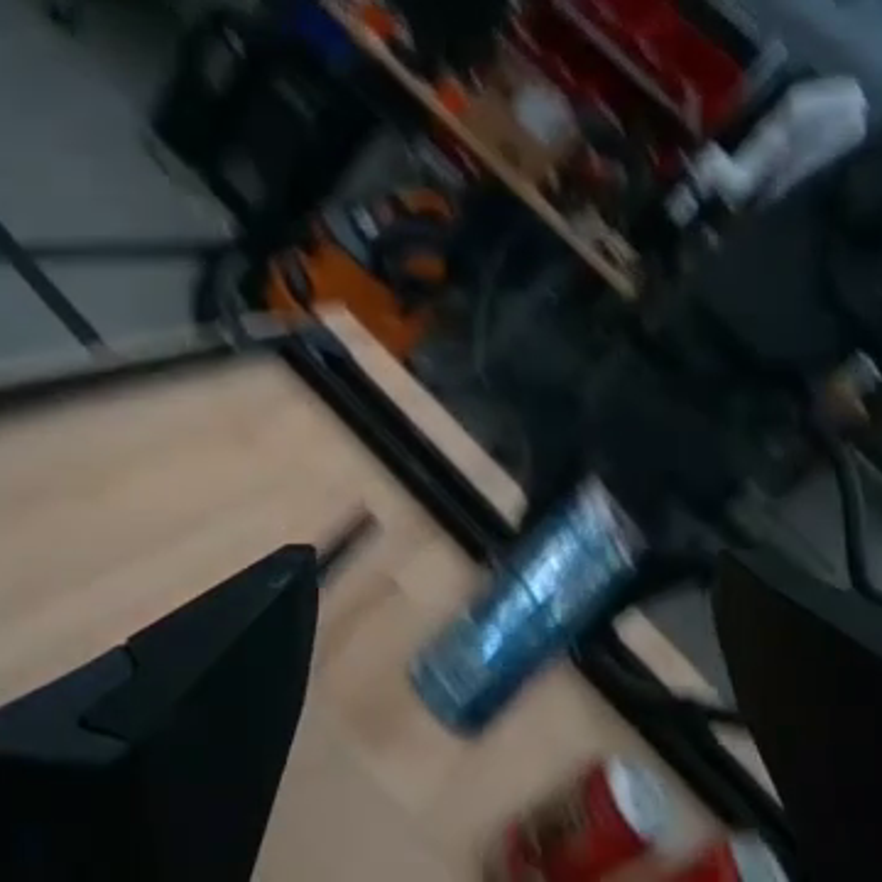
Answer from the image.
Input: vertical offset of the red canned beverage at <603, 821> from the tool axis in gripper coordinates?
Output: You'd move 31.8 centimetres down.
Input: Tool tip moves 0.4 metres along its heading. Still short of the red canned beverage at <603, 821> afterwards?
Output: No
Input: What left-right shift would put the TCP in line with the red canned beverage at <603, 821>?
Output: Around 8.2 centimetres right.
